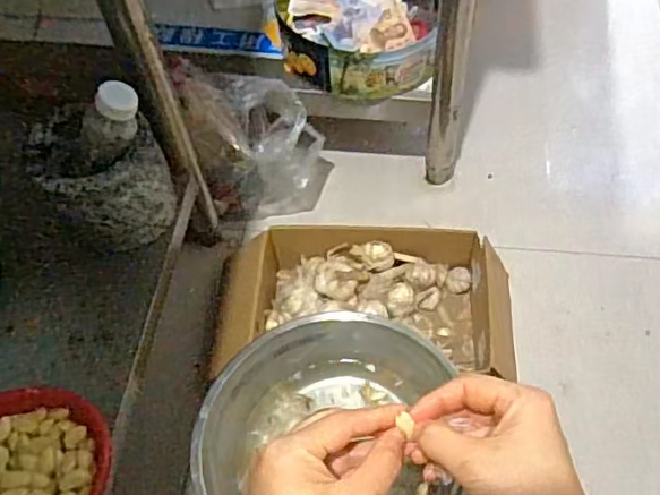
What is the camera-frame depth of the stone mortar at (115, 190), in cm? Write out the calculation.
Opposite edges: (26, 173), (170, 173)
Real size parallel to the image plane: about 17.3 cm
Apparent size = 170 - 26 = 144 px
Focal length: about 640 px
Depth = focal length * real size / apparent size = 640 * 17.3 / 144 = 76.9 cm
